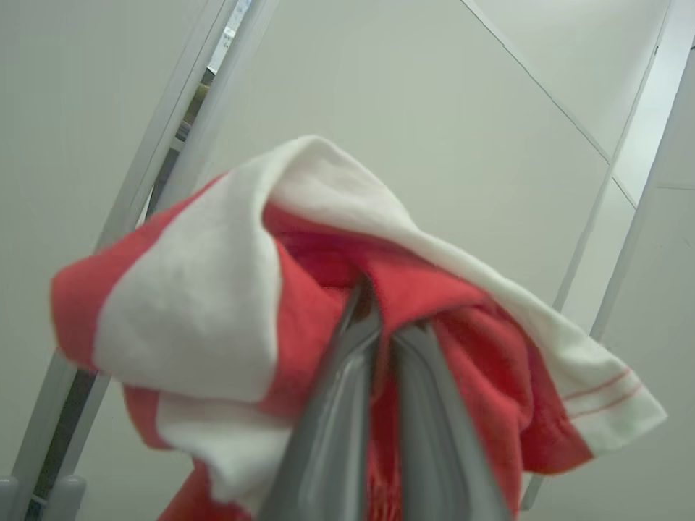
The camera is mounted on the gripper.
Operator: Does the spot at (363, 57) fall at a range of less than 60 inches from the camera? (yes/no)
Robot: yes
Operator: Does the spot at (104, 239) fall at a range of less than 50 inches from the camera? (yes/no)
Robot: yes
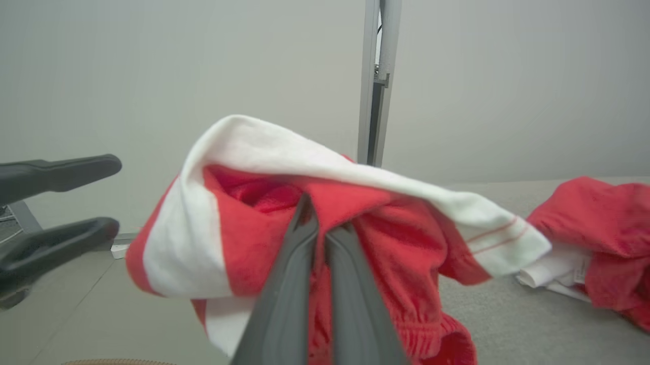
Operator: Does the spot at (525, 190) fall at a range of less than 8 inches from the camera? (yes/no)
Robot: no
Operator: Does the spot at (282, 145) fall at a range of less than 2 inches from the camera? (yes/no)
Robot: no
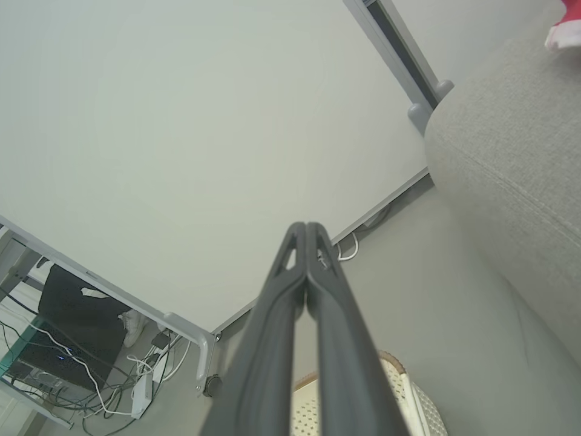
Operator: Does the spot at (518, 361) fall at a range of less than 26 inches from the camera? (yes/no)
Robot: yes
Operator: Does the spot at (232, 190) fall at a range of less than 20 inches from the camera? (yes/no)
Robot: no
